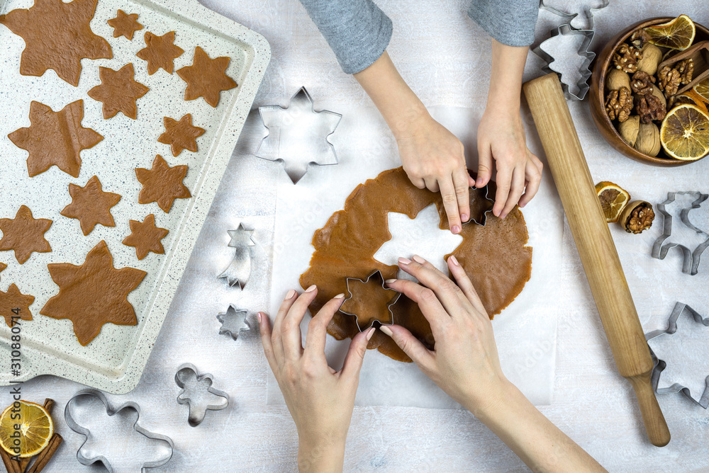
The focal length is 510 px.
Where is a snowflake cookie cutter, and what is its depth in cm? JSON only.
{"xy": [298, 135], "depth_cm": 53.6}
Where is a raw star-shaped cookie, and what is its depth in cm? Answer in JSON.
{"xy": [93, 293], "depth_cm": 51.4}
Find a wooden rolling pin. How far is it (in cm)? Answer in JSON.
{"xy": [594, 246], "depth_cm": 51.2}
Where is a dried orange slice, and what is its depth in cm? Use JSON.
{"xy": [673, 33], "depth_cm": 51.1}
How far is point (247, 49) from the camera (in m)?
0.520
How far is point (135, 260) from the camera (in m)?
0.522
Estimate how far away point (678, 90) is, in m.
0.516
